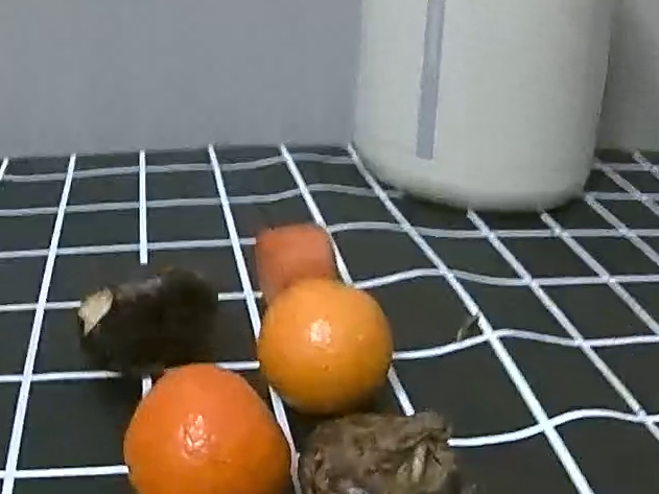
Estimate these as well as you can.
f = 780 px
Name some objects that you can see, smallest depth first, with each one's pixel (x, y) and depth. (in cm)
orange fruit: [325, 347], 20.9 cm
brown dried mushroom: [149, 323], 23.0 cm

